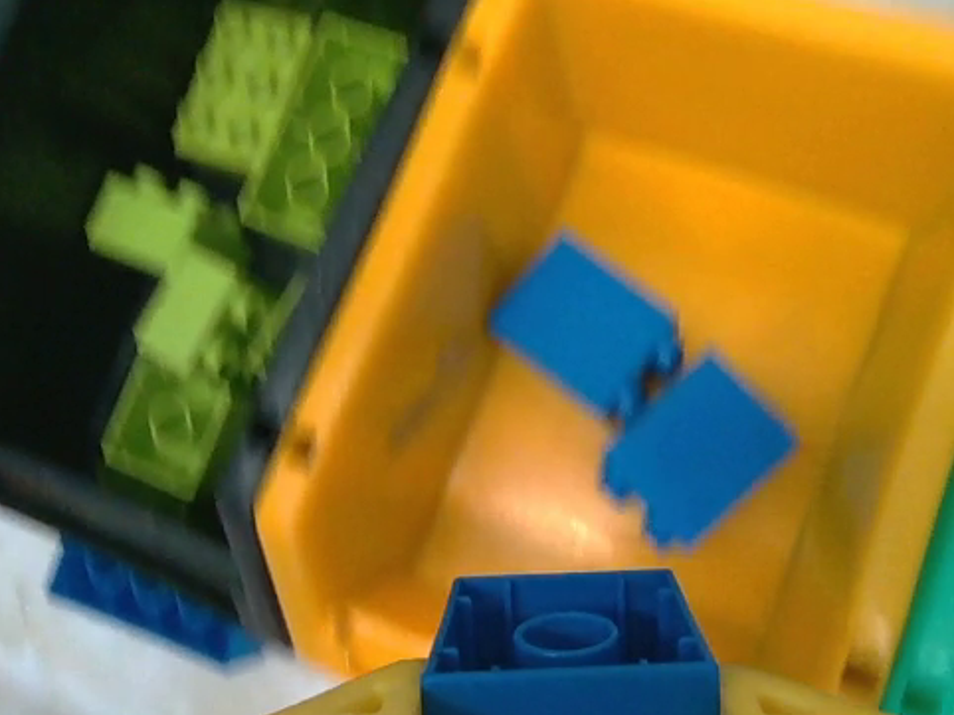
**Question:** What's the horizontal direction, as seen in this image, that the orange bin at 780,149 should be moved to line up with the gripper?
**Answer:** Left

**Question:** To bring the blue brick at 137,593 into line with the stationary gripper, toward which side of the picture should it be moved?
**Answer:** Right

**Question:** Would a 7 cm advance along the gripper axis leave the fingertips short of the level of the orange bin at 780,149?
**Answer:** Yep

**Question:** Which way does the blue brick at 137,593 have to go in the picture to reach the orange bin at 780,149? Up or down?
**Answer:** Up

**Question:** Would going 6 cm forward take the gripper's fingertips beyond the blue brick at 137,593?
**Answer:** Nope

